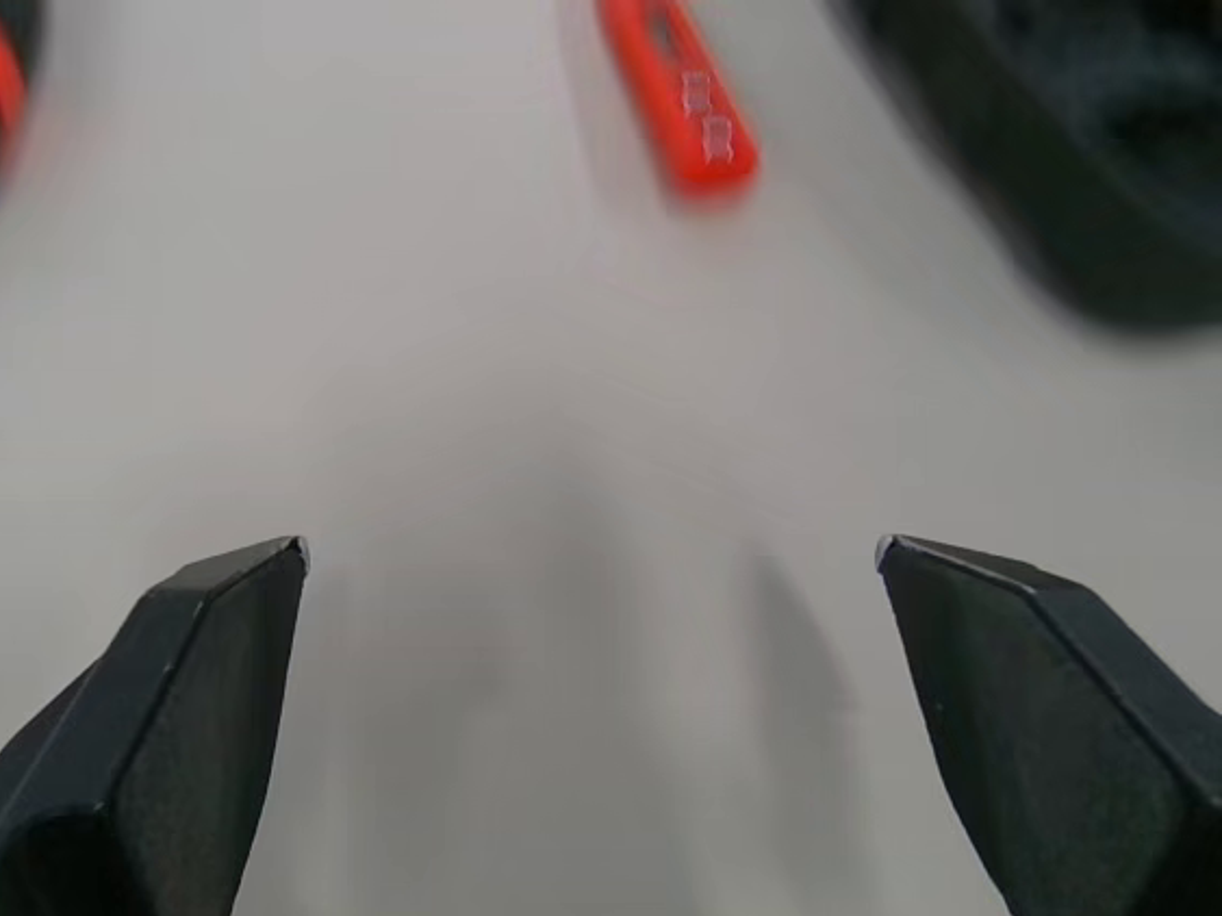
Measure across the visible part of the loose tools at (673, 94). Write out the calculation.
Physical span: about 1.8 cm
Edge pixels: (638, 112), (717, 72)
Apparent span = sqrt((717 - 638)^2 + (112 - 72)^2) = 89 px
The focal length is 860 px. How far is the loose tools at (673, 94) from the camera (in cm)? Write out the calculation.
Distance from the camera = focal length * physical span / apparent span = 860 * 1.8 / 89 = 17.4 cm
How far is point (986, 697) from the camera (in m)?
0.080
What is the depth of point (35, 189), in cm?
17.4
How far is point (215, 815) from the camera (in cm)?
7.3
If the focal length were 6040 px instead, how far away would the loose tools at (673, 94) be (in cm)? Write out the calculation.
Distance from the camera = focal length * physical span / apparent span = 6040 * 1.8 / 89 = 122.2 cm
